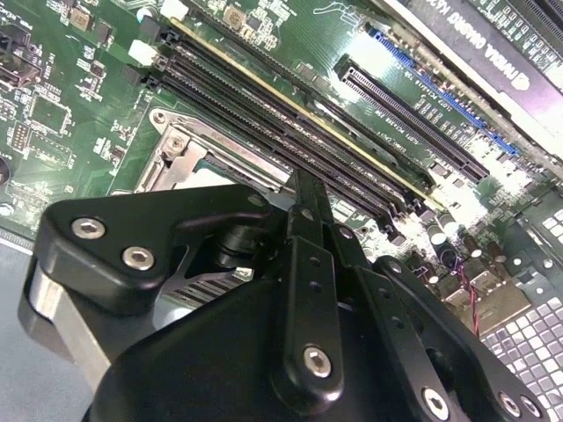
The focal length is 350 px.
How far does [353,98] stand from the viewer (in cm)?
16.2

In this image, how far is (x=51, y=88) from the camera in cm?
16.2

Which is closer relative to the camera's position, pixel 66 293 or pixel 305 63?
pixel 66 293

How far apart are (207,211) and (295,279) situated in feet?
0.102

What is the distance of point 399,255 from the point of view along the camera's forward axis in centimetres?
21.6

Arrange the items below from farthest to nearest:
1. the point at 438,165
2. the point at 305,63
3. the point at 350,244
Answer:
the point at 438,165, the point at 305,63, the point at 350,244

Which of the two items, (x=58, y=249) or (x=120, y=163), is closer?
(x=58, y=249)

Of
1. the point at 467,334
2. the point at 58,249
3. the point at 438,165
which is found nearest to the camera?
the point at 58,249

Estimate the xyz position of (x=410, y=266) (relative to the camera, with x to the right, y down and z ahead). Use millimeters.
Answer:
(80, 36, 214)

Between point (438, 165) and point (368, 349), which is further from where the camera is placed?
point (438, 165)

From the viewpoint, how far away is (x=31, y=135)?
17.6 centimetres

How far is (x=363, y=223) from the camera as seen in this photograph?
20.3 centimetres

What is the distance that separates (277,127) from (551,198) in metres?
0.152

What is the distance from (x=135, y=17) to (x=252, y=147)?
7.5 centimetres

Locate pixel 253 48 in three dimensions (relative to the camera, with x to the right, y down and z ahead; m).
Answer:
(-0.011, -0.069, 0.149)

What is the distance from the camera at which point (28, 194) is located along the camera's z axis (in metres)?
0.196

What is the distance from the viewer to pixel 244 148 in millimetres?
176

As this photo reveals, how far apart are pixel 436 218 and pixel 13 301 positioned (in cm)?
24.1

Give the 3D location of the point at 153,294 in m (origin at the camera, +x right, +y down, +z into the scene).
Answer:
(-0.025, 0.017, 0.070)

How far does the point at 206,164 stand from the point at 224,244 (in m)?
0.082

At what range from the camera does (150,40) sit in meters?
0.135

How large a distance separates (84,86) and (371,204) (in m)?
0.155

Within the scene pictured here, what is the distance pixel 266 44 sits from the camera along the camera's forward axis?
0.149 m
